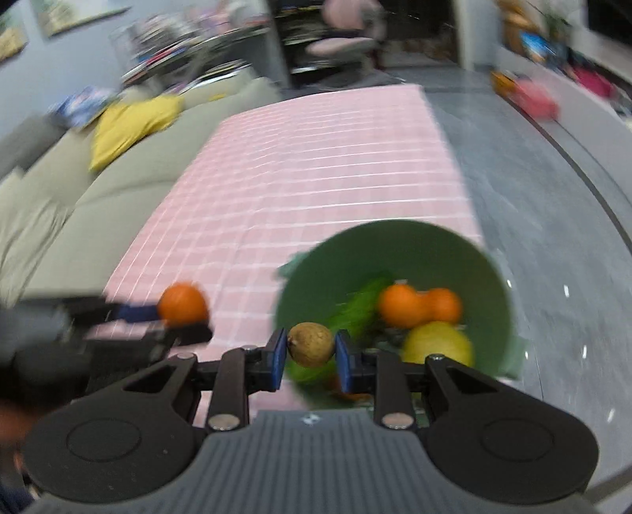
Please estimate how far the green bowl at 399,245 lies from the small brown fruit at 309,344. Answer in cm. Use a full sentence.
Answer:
The straight-line distance between the green bowl at 399,245 and the small brown fruit at 309,344 is 18.8 centimetres.
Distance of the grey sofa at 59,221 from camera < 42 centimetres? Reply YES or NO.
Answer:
NO
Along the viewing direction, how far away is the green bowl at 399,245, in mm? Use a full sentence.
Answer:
Seen from the camera, the green bowl at 399,245 lies at a depth of 289 millimetres.
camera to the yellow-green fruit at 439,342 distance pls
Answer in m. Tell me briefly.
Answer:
The depth of the yellow-green fruit at 439,342 is 0.207 metres.
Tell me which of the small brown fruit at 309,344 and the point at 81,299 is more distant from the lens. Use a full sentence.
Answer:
Between the point at 81,299 and the small brown fruit at 309,344, the one that lies farther from the camera is the point at 81,299.
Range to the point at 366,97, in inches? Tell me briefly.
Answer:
The point at 366,97 is at a depth of 28.7 inches.
